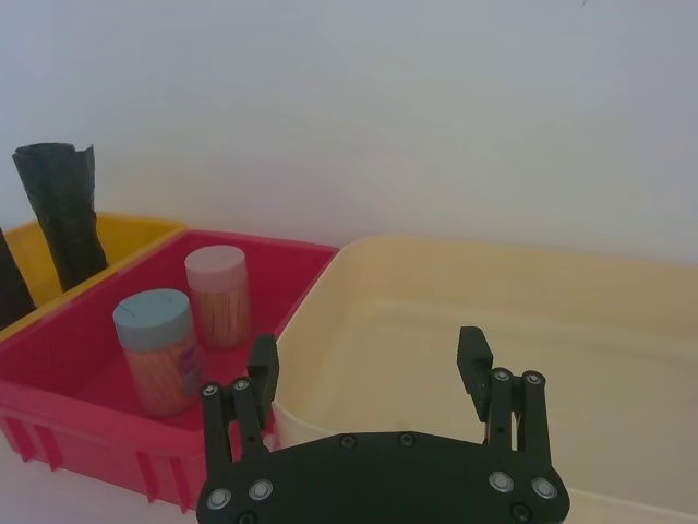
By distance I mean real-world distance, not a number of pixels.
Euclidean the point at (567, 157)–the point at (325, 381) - 26.8 centimeters
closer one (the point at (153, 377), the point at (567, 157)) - the point at (153, 377)
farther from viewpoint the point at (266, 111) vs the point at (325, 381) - the point at (266, 111)
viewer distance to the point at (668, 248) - 36.2 centimeters
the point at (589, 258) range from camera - 36.8 centimeters
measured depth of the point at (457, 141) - 36.0 centimeters
